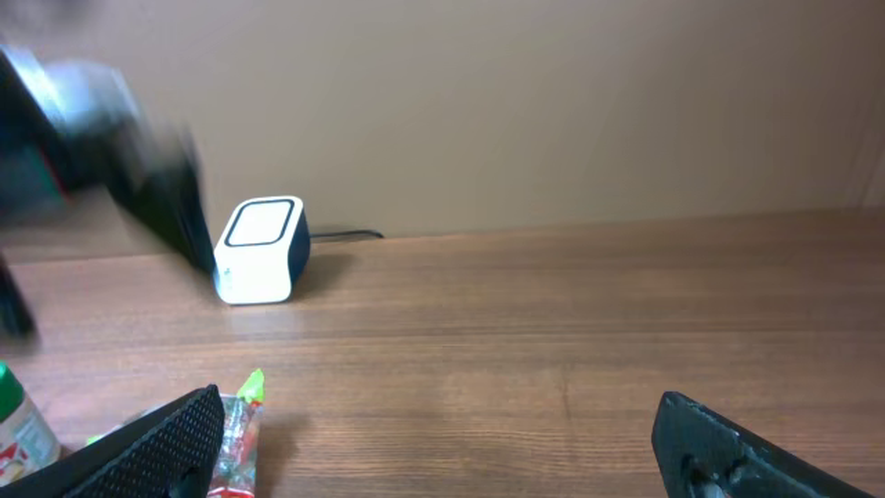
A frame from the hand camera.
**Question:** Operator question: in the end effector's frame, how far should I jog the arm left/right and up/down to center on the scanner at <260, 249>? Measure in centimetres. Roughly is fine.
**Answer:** 20 centimetres to the left; 14 centimetres down

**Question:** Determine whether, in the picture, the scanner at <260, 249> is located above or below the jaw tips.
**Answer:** above

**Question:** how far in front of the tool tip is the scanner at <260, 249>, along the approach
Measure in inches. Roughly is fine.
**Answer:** about 15 inches

